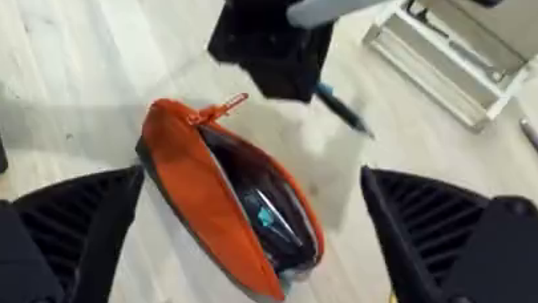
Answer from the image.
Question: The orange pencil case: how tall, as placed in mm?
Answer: 95 mm.

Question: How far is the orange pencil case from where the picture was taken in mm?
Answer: 510 mm.

